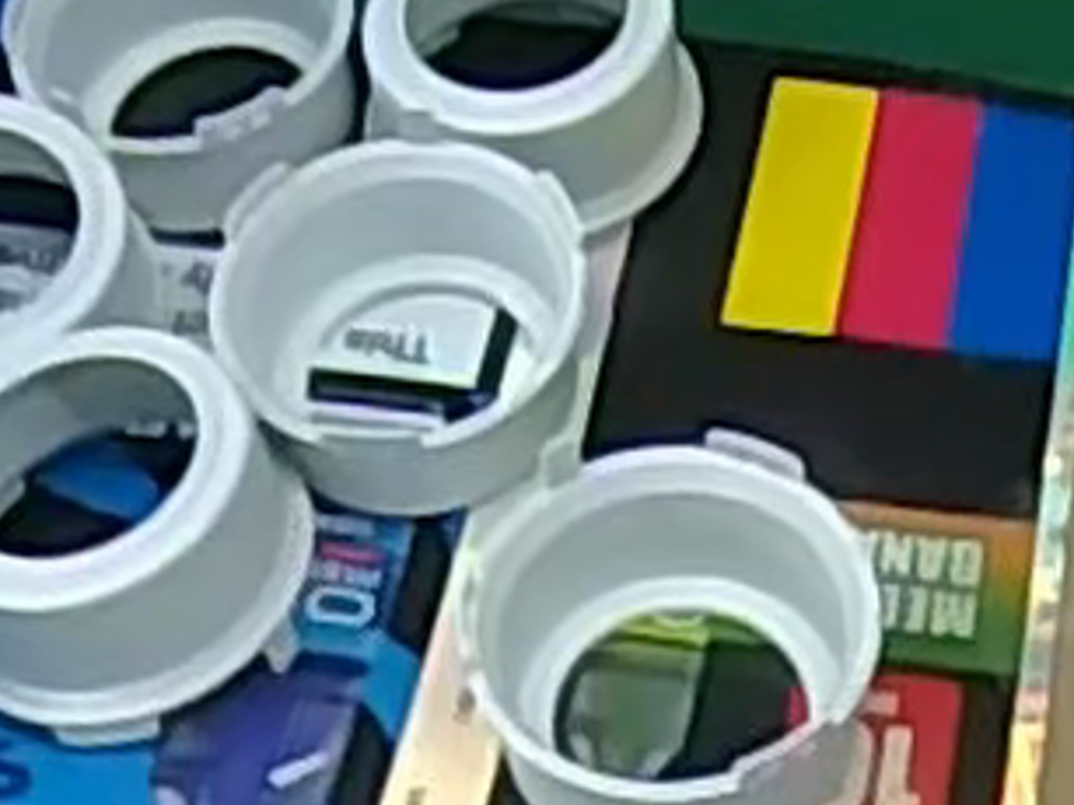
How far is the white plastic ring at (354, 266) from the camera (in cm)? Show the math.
Edges: (206, 316), (590, 316)
Actual span ≈ 5.7 cm
Span in pixels = 590 − 206 = 384 px
Focal length ≈ 2640 px
Distance from the camera = focal length × actual span / span in pixels = 2640 × 5.7 / 384 = 39.2 cm
